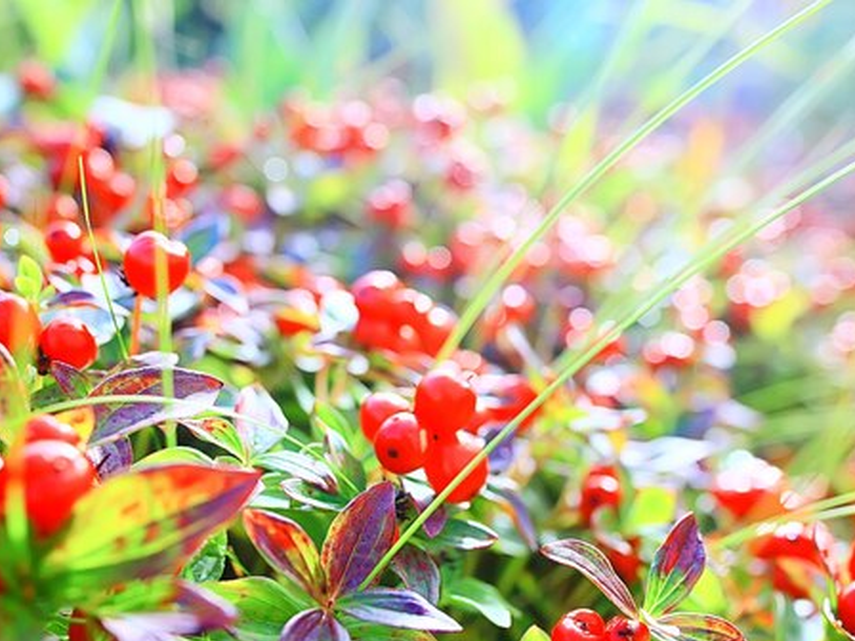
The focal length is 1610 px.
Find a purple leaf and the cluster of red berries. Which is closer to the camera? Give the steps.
Purple leaf: at (149, 521), depth ≈ 15.1 cm
Cluster of red berries: at (428, 432), depth ≈ 18.7 cm
Depths: 15.1 < 18.7
Closer to the camera: purple leaf
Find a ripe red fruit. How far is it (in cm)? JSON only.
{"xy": [54, 483], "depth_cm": 14.8}
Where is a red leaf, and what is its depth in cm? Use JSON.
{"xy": [359, 538], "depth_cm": 17.4}
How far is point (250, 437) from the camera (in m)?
0.182
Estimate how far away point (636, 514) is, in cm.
22.0
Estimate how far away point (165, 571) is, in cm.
15.0
